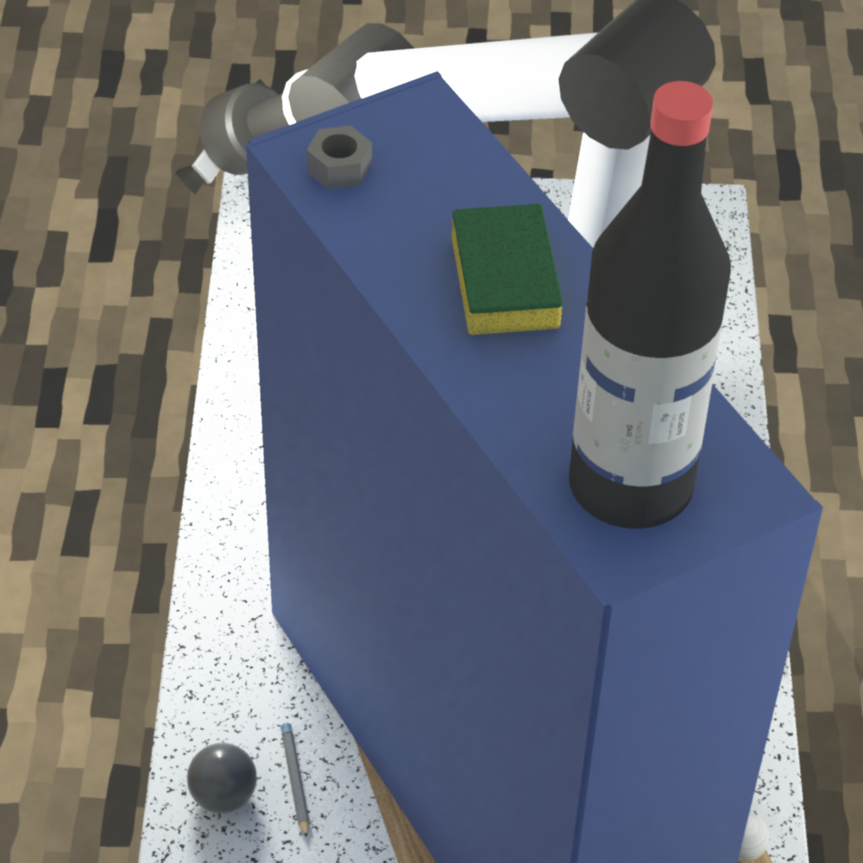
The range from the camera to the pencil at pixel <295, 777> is 6.1 feet.
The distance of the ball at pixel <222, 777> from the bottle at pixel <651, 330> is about 2.4 feet.
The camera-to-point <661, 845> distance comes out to 5.2 feet.
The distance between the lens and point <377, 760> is 6.1 feet.
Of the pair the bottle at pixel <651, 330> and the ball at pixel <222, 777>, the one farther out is the ball.
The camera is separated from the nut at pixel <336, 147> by 5.1 feet.
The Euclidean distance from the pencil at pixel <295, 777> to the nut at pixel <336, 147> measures 1.9 feet.
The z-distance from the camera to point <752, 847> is 5.9 feet.
